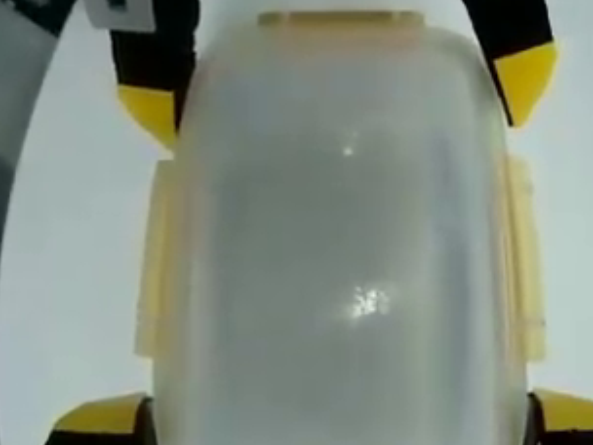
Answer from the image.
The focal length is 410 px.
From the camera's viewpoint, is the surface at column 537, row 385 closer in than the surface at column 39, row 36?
Yes
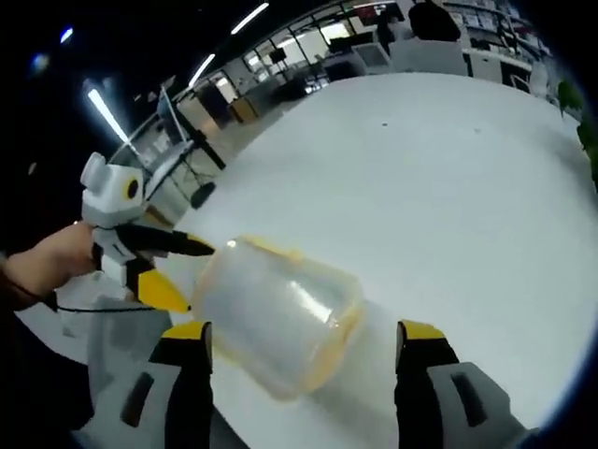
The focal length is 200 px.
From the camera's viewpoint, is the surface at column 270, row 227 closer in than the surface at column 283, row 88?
Yes
